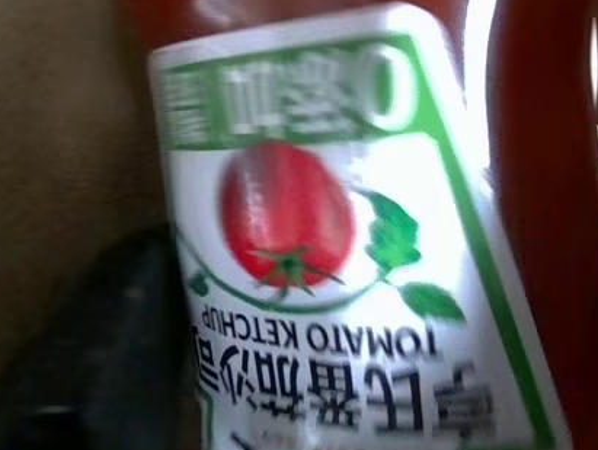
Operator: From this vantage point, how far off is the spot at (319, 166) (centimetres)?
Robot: 7 cm or so.
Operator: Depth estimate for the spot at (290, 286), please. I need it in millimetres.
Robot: 71 mm, roughly.
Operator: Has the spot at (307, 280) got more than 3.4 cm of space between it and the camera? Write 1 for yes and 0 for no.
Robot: 1
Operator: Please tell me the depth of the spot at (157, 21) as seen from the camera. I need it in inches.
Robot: Its depth is about 3 in.
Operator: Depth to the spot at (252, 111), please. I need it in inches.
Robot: The depth is 3 in.
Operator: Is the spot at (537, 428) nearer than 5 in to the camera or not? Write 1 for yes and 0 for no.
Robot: 1
